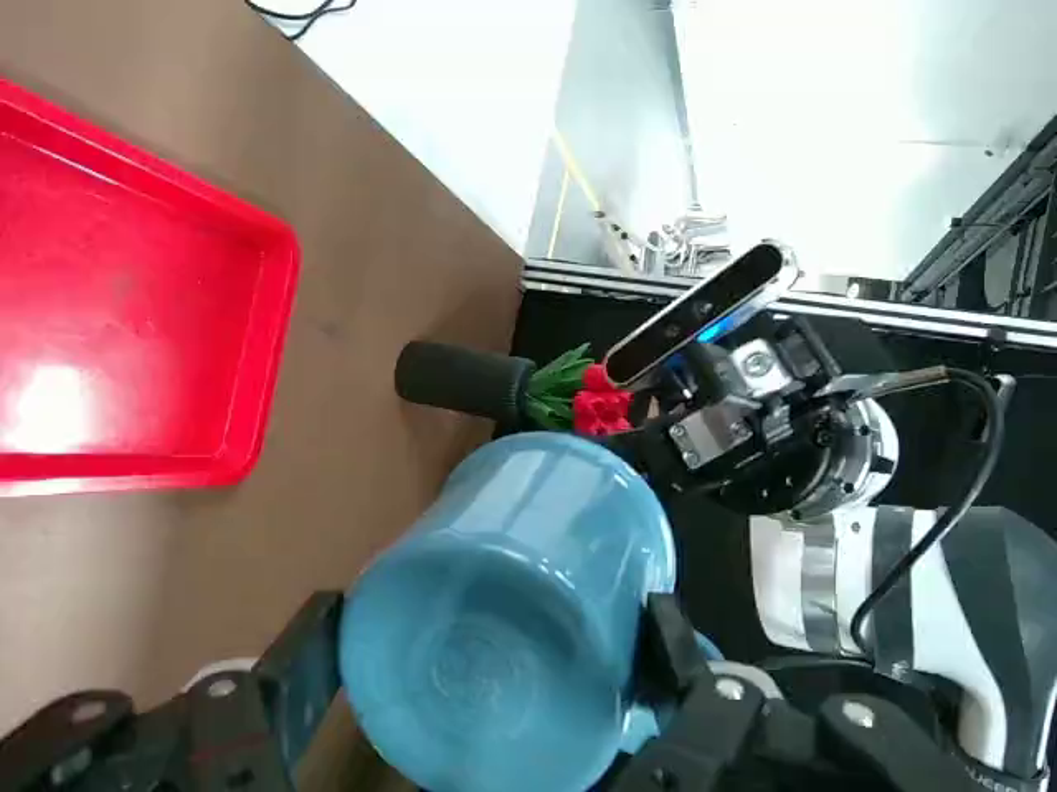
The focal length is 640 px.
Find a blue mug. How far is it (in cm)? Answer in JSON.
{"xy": [481, 650], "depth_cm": 12.9}
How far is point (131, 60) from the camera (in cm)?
48.7
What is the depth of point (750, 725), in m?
0.092
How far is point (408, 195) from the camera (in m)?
0.880
